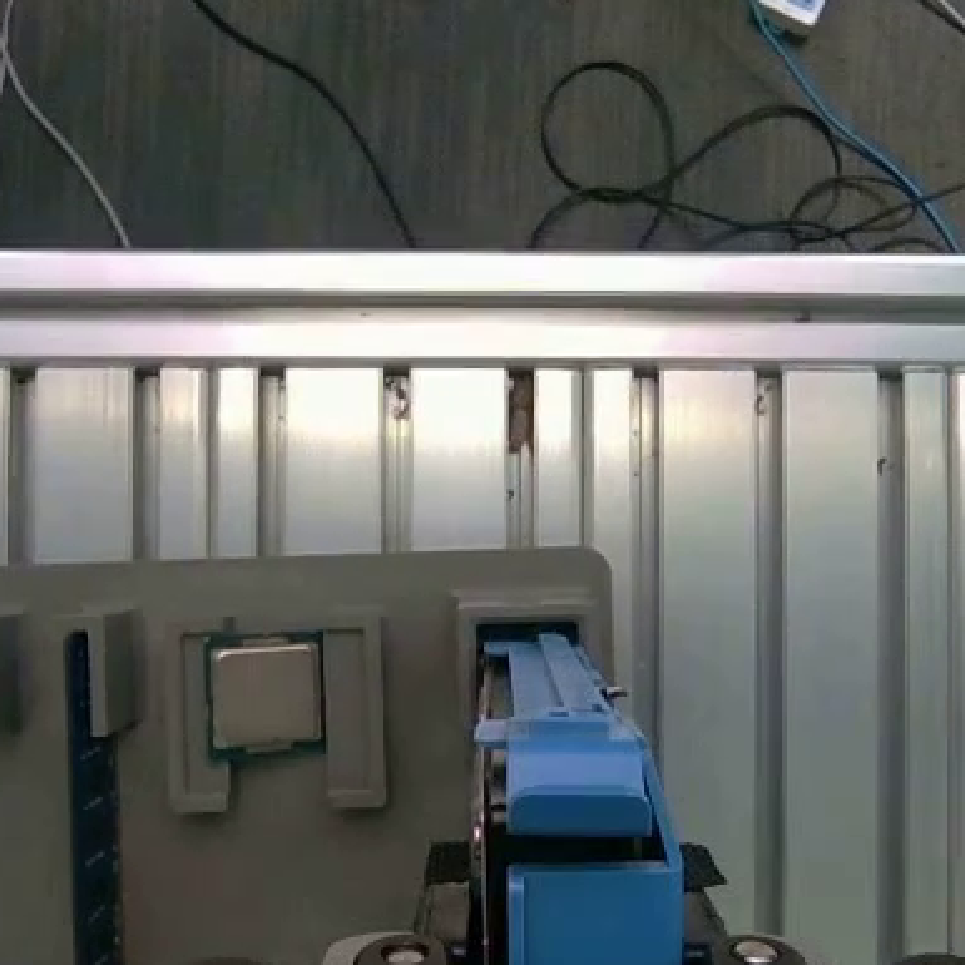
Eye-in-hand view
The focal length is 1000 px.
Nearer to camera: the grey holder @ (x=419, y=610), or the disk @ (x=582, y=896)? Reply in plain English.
In this photo, of the grey holder @ (x=419, y=610) and the disk @ (x=582, y=896), the one closer to the camera is the disk.
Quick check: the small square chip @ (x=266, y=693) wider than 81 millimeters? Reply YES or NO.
NO
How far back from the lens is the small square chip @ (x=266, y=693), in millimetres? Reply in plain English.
In this image, the depth of the small square chip @ (x=266, y=693) is roughly 299 millimeters.
